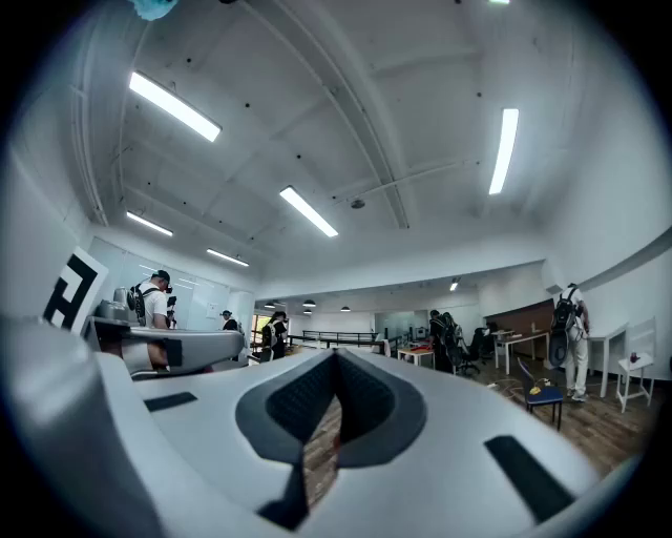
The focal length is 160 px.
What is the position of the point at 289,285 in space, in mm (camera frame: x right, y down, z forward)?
(-1576, 479, 4879)

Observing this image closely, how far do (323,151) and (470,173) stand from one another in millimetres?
2491

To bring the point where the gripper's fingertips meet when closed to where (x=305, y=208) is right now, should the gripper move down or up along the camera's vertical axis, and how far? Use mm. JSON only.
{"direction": "up", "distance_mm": 941}

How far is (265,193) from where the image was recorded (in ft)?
9.708

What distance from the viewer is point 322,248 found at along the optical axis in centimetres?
462.2

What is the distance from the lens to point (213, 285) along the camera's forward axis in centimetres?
442.9

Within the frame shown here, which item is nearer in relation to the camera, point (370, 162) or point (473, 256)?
point (370, 162)

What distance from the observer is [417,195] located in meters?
2.706

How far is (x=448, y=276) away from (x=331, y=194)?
9.321 ft

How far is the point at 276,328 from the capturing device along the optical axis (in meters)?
2.660

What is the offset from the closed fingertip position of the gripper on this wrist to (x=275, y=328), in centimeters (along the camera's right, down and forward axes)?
(-113.1, 99.3, 253.5)

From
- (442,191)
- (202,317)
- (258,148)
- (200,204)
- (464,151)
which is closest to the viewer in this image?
(464,151)

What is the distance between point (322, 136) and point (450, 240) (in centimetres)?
305.7

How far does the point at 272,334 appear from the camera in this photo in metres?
2.552

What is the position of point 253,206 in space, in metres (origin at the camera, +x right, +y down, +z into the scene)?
(-2.000, -1.495, 3.303)

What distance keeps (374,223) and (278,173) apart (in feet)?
7.743

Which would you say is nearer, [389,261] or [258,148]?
[258,148]

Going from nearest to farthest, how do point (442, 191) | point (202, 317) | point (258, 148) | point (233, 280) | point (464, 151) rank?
point (464, 151) → point (258, 148) → point (442, 191) → point (202, 317) → point (233, 280)

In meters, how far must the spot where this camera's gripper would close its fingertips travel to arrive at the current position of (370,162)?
2.638

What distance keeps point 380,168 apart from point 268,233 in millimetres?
3518

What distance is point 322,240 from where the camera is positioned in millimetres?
4605

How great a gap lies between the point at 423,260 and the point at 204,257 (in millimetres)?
6320

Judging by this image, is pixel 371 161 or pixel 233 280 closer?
pixel 371 161

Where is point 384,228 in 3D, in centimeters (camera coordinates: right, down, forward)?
(113.9, -103.5, 377.5)

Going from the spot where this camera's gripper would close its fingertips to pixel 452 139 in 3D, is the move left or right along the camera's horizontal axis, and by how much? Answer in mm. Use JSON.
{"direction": "right", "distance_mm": 1603}

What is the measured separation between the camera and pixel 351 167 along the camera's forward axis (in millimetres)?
2362

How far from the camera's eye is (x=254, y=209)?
11.167 ft
